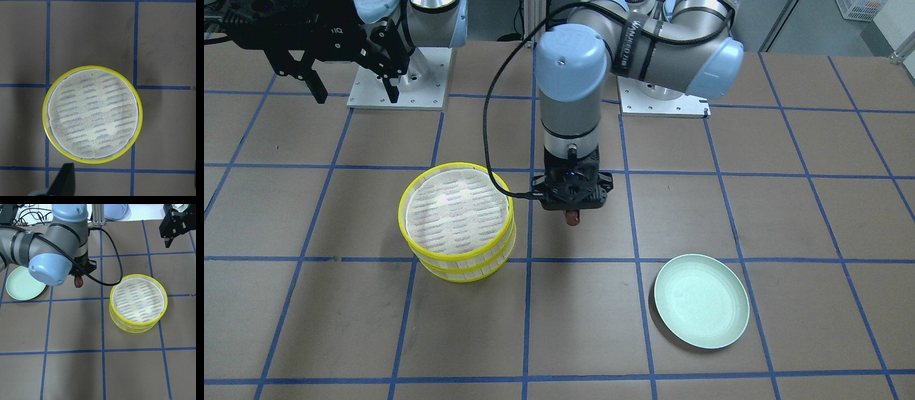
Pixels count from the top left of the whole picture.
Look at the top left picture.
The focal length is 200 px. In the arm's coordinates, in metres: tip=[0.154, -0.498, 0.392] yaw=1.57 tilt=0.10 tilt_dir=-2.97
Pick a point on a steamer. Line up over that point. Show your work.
Steamer: at (93, 114)
Spot straight below the gripper: (126, 118)
Gap right in the picture: about -0.079 m
Gap up in the picture: about 0.010 m
Picture right, in the arm's axes = (cos(yaw), sin(yaw)) = (cos(1.57), sin(1.57)) = (0.001, 1.000)
Picture up, in the arm's axes = (-sin(yaw), cos(yaw)) = (-1.000, 0.001)
Move = gap right * picture right + gap up * picture up = -0.079 * (0.001, 1.000) + 0.010 * (-1.000, 0.001) = (-0.010, -0.079) m
New position = tip + move = (0.154, -0.498) + (-0.010, -0.079) = (0.144, -0.577) m
Length of the move = sqrt((-0.010)^2 + (-0.079)^2) = 0.080 m
Lined up to begin with (within 0.02 m)? 0.080 >= 0.02, so no
